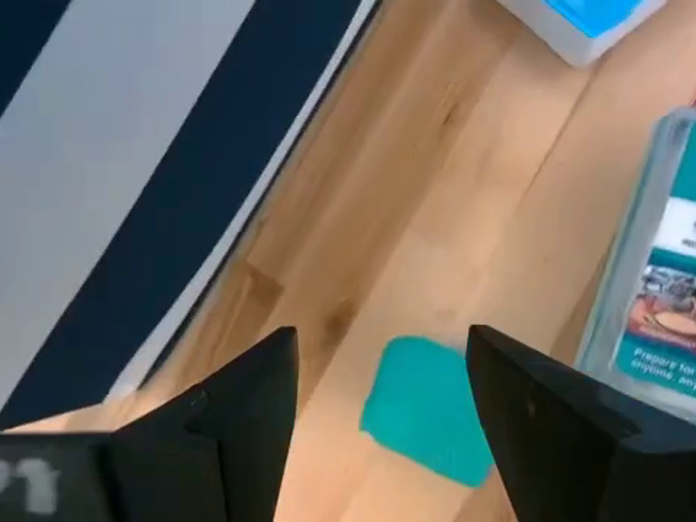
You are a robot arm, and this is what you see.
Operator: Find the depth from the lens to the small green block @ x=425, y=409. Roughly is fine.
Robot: It's 18 cm away.
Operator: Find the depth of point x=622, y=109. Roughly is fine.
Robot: It's 22 cm away.
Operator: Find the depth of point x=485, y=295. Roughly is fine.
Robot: It's 23 cm away.
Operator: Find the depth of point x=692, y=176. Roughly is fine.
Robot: It's 16 cm away.
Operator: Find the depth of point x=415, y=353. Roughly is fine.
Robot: It's 19 cm away.
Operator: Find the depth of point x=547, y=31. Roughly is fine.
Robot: It's 23 cm away.
